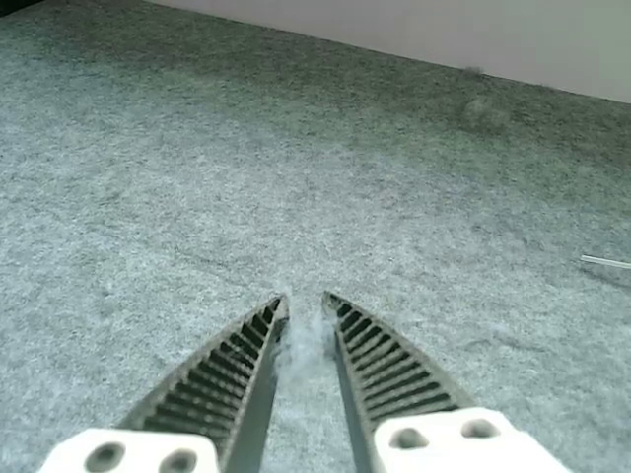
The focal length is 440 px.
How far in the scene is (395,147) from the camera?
1.087 feet

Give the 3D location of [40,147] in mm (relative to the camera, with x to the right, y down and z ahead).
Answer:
(-191, -63, 310)

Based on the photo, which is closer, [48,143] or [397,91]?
[48,143]

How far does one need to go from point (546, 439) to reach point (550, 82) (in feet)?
1.082

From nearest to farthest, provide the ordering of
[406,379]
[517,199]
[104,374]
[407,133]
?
[406,379], [104,374], [517,199], [407,133]

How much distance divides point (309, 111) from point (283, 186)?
3.65 inches

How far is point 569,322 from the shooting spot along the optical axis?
9.24 inches

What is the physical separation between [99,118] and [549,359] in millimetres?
337

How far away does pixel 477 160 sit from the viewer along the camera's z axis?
0.325 m

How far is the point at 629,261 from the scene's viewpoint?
266 millimetres

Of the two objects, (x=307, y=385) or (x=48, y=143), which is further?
(x=48, y=143)

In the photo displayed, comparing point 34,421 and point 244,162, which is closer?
point 34,421

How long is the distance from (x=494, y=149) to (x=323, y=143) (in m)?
0.129

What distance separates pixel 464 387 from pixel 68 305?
0.650 feet

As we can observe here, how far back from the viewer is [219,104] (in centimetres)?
35.8

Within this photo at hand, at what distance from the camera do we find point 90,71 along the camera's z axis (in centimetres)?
38.2

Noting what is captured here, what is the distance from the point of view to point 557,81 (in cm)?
40.1

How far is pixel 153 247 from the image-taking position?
0.833 ft

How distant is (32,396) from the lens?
0.635 ft

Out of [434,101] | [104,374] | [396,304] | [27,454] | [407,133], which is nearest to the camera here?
[27,454]

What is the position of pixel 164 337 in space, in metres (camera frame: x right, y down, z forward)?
(-0.074, 0.049, 0.217)

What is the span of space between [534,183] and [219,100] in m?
0.248

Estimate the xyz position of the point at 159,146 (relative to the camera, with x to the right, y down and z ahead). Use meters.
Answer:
(-0.112, -0.065, 0.318)
